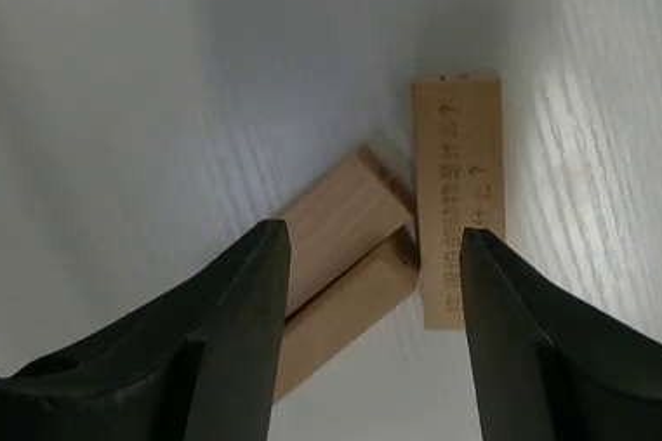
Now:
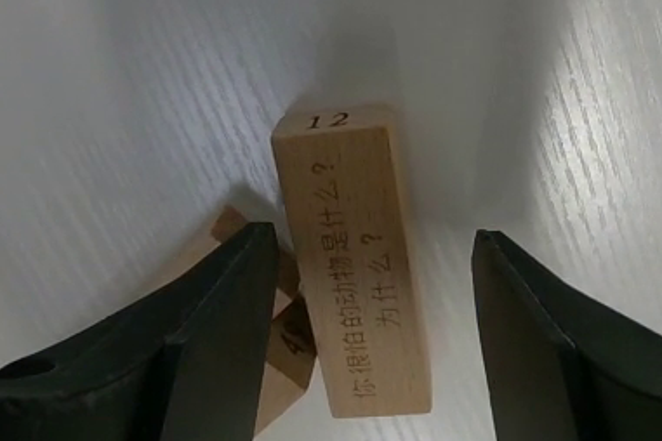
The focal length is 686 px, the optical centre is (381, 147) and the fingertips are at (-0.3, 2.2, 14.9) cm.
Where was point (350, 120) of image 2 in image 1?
[470, 76]
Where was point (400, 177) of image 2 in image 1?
[502, 127]
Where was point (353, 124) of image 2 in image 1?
[474, 77]
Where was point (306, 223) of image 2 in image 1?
[429, 154]
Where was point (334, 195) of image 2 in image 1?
[453, 133]
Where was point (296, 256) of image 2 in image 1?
[413, 184]
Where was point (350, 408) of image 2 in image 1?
[440, 321]
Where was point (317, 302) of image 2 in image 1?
[427, 223]
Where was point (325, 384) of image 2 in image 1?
[423, 297]
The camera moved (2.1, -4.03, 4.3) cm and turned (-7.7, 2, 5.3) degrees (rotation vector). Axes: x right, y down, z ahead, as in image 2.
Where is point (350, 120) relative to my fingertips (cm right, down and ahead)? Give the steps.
Same point in image 1: (470, 76)
Lens distortion: small
Without the rotation = (470, 76) rotated by (7.7, -2, -5.3) degrees = (436, -26)
Disparity in y = -26 - 120 = -146 px
Pixels from centre = -26 - 147 = -173 px
Depth = (focal length × move down - pixels from centre × move ahead) / disparity = (686 × (-4.03) - (-173) × 4.3) / (-146) = (-2764.58 - (-743.9)) / (-146) = -2020.68 / (-146) = 13.8 cm
Right of the camera = (x - centre x) × depth / focal length = (350 - 381) × 13.8 / 686 = -0.6 cm
Down from the camera = (y - centre y) × depth / focal length = (120 - 147) × 13.8 / 686 = -0.5 cm
From the fingertips = (right, down, depth) - fingertips = (-0.6, -0.5, 13.8) - (-0.3, 2.2, 14.9) = (-0.3, -2.7, -1.1) cm
Between the fingers? no
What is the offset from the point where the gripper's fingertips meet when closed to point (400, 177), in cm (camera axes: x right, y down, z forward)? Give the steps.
Same point in image 1: (502, 127)
Lens distortion: small
Without the rotation = (502, 127) rotated by (7.7, -2, -5.3) degrees = (472, 24)
Disparity in y = 24 - 177 = -153 px
Pixels from centre = 24 - 147 = -123 px
Depth = (focal length × move down - pixels from centre × move ahead) / disparity = (686 × (-4.03) - (-123) × 4.3) / (-153) = (-2764.58 - (-528.9)) / (-153) = -2235.68 / (-153) = 14.6 cm
Right of the camera = (x - centre x) × depth / focal length = (400 - 381) × 14.6 / 686 = 0.4 cm
Down from the camera = (y - centre y) × depth / focal length = (177 - 147) × 14.6 / 686 = 0.6 cm
From the fingertips = (right, down, depth) - fingertips = (0.4, 0.6, 14.6) - (-0.3, 2.2, 14.9) = (0.7, -1.6, -0.3) cm
Between the fingers? maybe
